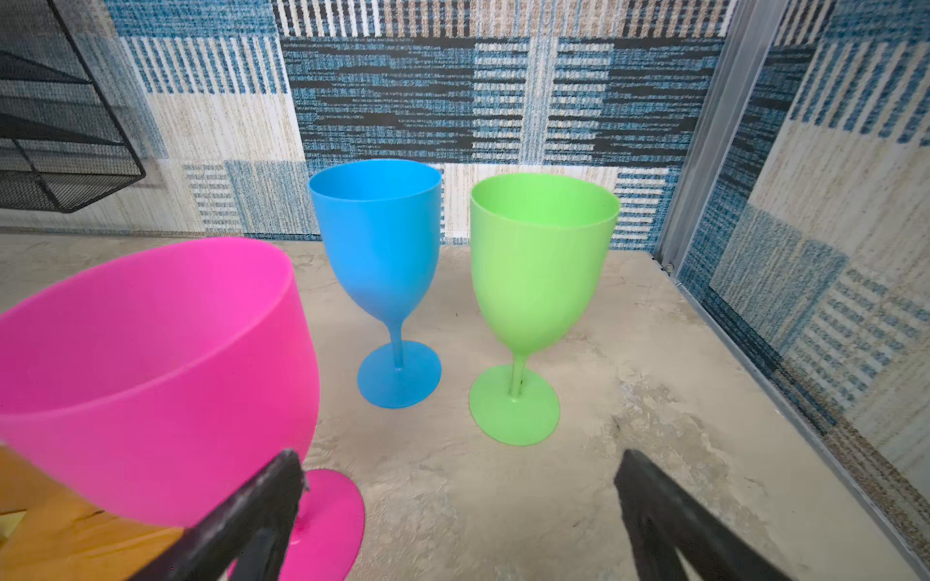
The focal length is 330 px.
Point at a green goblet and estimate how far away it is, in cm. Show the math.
Location: (563, 216)
Endpoints: (479, 426), (553, 175)
Size in the image = sqrt((553 - 479)^2 + (426 - 175)^2) = 262 px
Actual size: about 18.4 cm
Depth = focal length * actual size / size in the image = 330 * 18.4 / 262 = 23.2 cm
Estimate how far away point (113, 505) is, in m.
0.094
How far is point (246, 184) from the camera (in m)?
0.520
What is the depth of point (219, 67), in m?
0.441
